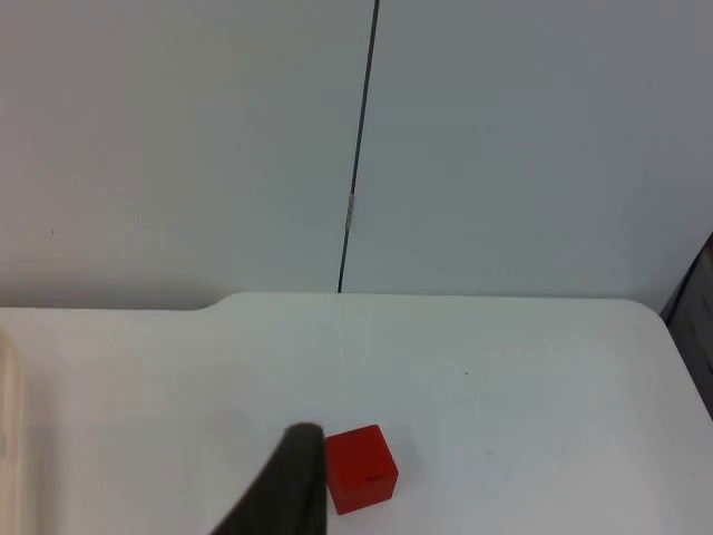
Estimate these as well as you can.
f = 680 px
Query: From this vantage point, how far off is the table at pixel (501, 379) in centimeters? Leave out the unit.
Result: 70.7
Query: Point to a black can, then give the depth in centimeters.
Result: Black can not found.
